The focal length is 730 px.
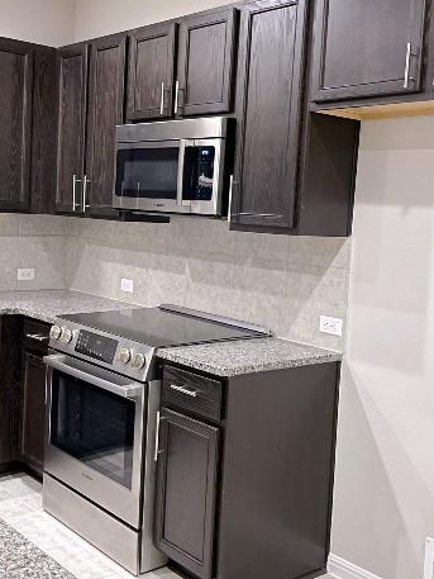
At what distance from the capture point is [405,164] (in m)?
2.87

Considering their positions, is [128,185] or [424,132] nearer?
[424,132]

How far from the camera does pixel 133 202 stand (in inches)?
141

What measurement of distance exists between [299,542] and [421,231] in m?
1.39

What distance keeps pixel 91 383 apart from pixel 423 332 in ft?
4.69

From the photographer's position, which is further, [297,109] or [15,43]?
[15,43]

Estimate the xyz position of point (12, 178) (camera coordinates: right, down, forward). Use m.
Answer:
(-1.16, -0.63, 4.08)

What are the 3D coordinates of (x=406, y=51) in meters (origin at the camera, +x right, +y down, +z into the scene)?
(0.64, -0.80, 2.46)

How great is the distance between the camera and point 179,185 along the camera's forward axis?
10.8ft

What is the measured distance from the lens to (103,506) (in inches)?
128

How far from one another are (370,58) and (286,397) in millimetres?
1333

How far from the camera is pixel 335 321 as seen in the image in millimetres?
3140

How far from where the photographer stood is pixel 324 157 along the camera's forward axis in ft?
9.58

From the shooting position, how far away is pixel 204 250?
3.72 metres

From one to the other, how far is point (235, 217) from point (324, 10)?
2.92 ft

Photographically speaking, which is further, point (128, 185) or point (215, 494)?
point (128, 185)

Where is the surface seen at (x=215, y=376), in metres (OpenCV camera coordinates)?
(-0.01, 0.33, 2.77)

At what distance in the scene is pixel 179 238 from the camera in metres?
3.88

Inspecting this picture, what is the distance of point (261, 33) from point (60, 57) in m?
1.66

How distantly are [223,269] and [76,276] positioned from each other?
4.63 ft

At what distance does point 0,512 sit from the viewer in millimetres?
3587
